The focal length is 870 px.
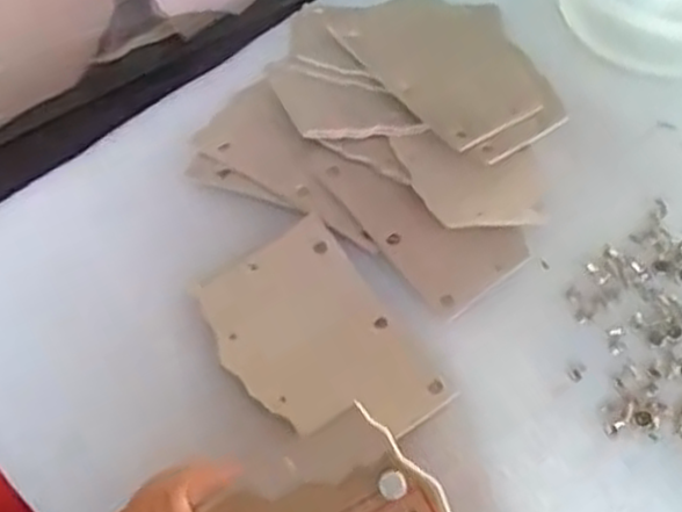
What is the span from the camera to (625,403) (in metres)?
0.29

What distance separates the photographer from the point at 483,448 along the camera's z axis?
280 millimetres

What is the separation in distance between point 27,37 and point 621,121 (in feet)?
0.75

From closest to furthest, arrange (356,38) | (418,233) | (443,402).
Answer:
(443,402), (418,233), (356,38)

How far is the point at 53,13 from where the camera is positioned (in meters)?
0.33

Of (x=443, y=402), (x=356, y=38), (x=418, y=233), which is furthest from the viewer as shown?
(x=356, y=38)

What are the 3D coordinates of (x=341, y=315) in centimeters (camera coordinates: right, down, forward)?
(0.0, 2.1, 30.3)

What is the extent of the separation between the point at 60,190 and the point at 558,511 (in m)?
0.21

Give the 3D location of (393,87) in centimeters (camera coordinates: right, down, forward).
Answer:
(2.1, -6.6, 34.1)

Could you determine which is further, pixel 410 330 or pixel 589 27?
pixel 589 27

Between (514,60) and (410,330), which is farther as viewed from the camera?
(514,60)

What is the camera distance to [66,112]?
373mm

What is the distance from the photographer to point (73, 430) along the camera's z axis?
0.30 metres

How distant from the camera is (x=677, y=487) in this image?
0.894ft

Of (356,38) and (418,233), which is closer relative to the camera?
(418,233)

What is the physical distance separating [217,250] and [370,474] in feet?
0.42

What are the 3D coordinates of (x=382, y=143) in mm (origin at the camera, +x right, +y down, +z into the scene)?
(16, -43, 330)

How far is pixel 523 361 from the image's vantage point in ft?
0.97

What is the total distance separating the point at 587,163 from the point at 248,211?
130mm

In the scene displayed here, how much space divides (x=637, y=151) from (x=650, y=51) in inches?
2.26

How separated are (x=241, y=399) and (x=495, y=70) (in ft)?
0.52

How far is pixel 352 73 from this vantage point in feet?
1.12

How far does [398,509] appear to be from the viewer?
20.9 cm
